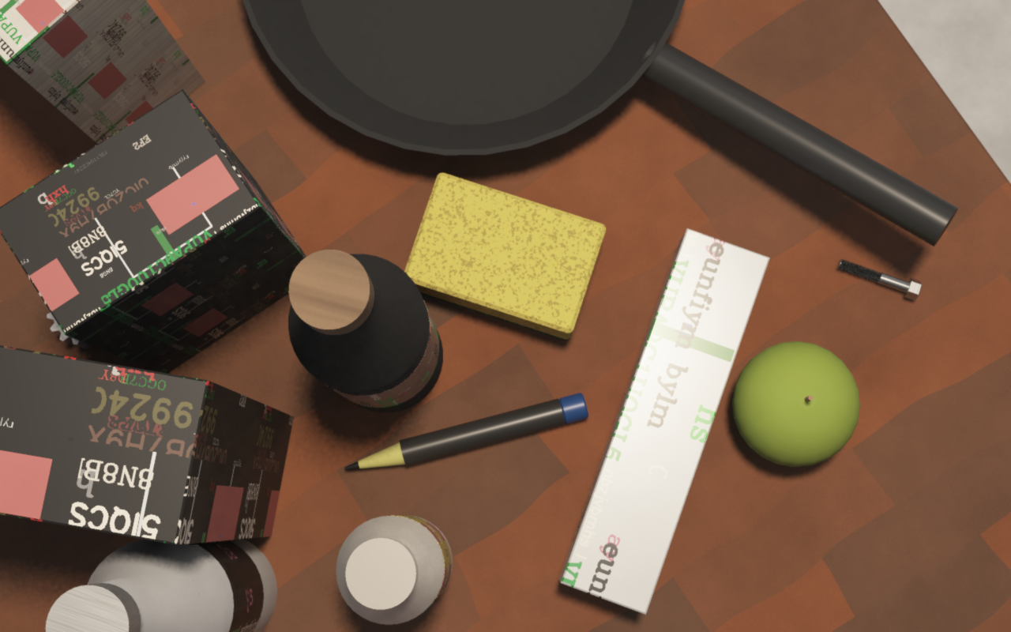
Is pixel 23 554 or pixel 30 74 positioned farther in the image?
pixel 23 554

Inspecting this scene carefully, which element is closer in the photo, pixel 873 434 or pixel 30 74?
pixel 30 74

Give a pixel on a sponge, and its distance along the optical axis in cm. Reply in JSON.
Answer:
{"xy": [505, 256], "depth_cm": 73.8}

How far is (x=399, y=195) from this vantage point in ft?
2.559

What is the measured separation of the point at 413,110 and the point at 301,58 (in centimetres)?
6.5

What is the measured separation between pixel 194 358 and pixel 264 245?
0.134 m

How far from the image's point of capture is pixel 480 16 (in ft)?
2.588

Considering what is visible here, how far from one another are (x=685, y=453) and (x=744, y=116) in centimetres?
17.0

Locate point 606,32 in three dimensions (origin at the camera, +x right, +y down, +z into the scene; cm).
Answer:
(5.5, -15.2, 78.7)

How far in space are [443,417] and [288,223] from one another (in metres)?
0.132

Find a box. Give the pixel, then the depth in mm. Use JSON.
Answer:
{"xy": [663, 421], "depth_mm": 722}

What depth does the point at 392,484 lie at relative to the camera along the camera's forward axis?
2.492 feet

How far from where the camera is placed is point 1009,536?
29.63 inches

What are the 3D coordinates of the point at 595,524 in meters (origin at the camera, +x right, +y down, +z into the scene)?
(0.044, 0.102, 0.716)

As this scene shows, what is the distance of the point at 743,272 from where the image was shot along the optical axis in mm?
732

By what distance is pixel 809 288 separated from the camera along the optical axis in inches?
30.36

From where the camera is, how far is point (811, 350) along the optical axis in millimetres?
720

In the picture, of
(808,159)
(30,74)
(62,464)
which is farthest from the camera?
(808,159)

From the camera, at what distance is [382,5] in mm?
790
